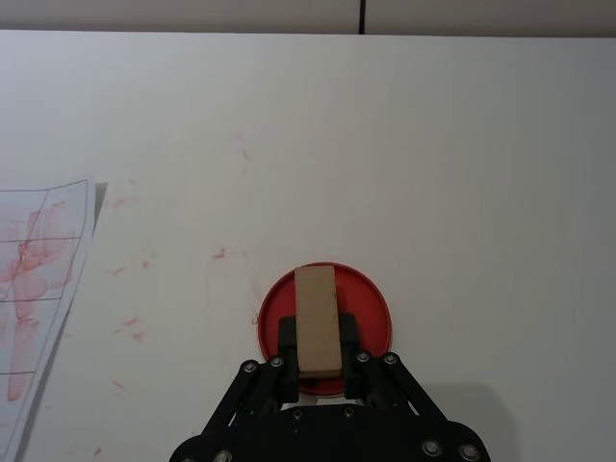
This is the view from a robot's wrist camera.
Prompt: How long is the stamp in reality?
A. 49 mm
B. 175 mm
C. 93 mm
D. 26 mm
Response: A

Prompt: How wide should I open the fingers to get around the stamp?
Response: 18 mm

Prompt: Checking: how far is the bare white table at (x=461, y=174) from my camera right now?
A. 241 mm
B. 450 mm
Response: A

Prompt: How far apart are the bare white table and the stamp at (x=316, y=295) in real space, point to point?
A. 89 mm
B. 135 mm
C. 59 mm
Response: B

